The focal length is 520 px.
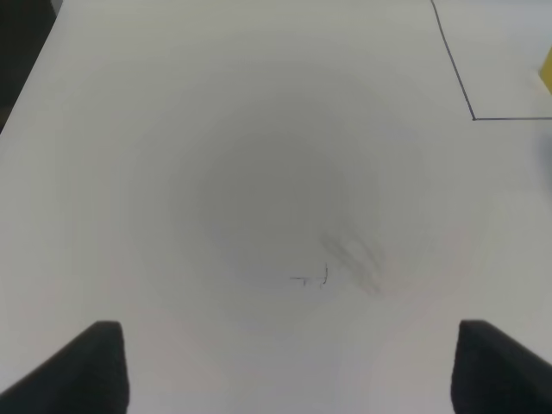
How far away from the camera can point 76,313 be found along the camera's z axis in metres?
0.39

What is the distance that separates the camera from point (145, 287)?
403 millimetres

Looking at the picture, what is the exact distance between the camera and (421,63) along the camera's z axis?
565 millimetres

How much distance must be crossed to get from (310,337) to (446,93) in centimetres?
30.0

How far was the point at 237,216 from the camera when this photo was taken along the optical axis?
1.455ft

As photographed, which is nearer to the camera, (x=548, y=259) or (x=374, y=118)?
(x=548, y=259)

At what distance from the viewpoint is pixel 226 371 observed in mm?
362

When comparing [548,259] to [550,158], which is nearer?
[548,259]

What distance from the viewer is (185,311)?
0.39 m

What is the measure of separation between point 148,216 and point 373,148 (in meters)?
0.21

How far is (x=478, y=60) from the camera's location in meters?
0.57

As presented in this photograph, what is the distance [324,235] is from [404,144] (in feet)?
0.42

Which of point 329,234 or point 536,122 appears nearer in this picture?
point 329,234

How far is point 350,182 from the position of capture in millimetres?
465

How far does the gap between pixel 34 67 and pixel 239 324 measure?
38.0 cm

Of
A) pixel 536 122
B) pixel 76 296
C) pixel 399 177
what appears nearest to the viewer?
pixel 76 296

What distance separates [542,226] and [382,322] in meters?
0.16

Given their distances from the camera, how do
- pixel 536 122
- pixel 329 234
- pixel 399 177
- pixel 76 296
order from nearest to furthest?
pixel 76 296
pixel 329 234
pixel 399 177
pixel 536 122

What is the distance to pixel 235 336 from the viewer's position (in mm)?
377

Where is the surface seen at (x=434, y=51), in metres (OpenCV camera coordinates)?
(0.174, -0.167, 0.578)

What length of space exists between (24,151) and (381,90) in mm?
352

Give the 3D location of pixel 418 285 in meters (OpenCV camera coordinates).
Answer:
(0.109, 0.062, 0.401)

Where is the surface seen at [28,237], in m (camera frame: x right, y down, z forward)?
(-0.202, 0.027, 0.433)
